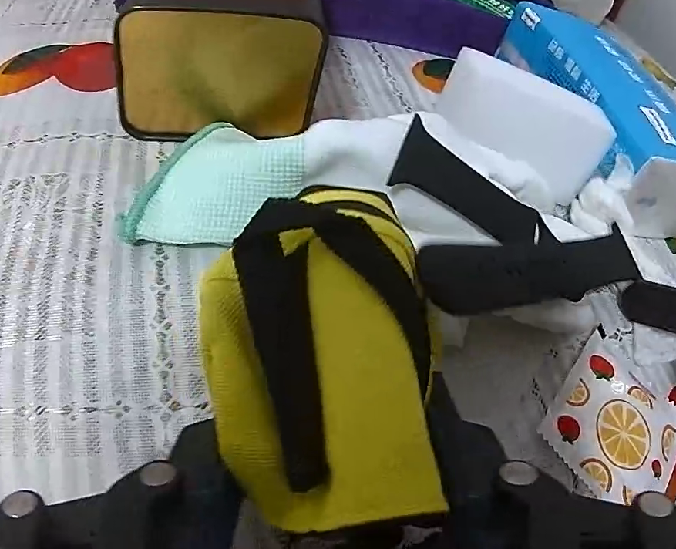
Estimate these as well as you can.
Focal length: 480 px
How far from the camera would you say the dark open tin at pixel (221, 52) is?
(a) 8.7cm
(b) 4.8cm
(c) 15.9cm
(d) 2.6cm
(c)
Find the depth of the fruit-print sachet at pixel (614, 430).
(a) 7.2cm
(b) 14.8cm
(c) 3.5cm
(b)
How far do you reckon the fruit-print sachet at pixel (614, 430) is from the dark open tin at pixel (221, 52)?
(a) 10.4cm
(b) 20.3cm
(b)
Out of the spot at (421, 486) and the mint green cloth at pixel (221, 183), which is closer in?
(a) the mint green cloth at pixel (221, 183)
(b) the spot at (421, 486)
(b)
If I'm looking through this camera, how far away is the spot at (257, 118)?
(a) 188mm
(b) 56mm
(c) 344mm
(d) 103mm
(a)
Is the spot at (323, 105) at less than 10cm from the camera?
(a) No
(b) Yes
(a)
